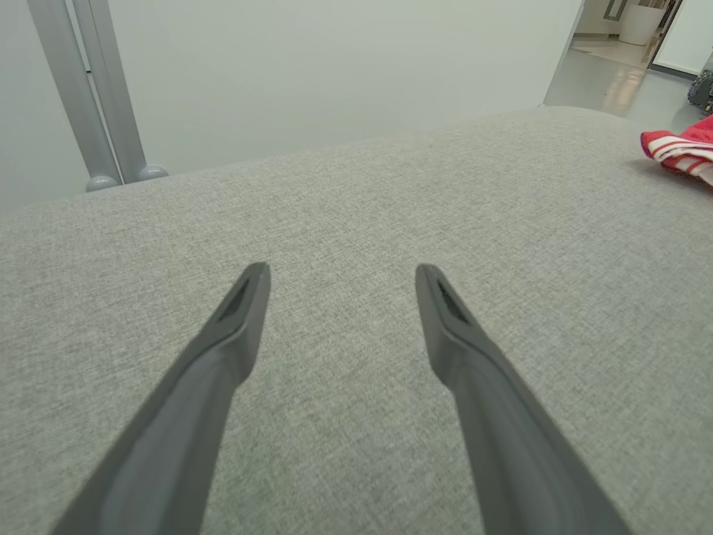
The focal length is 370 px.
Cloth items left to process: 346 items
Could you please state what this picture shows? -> The picture shows two grey gripper fingers above a grey, fabric-like surface, with a red and white striped cloth partly visible at the right edge.
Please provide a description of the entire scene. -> Two grey gripper fingers extend from the bottom of the view over a largely bare, textured grey surface. A pale panel with grey metal posts stands behind the surface, and a red and white cloth lies at the right edge. A shiny floor and a pale, rounded container are visible in the background at the upper right.
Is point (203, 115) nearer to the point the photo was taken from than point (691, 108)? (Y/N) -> Y.
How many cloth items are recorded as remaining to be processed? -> 346 items
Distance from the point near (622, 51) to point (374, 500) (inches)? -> 188.7 inches.
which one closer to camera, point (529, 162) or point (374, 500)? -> Point (374, 500).
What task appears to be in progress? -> The task is not clear, although it may involve handling the red and white cloth.
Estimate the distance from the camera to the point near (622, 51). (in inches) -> 138.2 inches.
